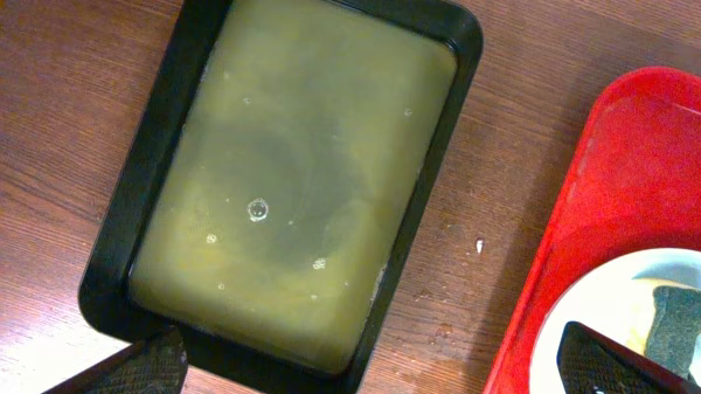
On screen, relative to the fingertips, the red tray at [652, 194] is higher.
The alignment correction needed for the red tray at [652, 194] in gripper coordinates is 20.4 cm right and 3.8 cm down.
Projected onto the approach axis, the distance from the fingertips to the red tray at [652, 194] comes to 18.3 cm.
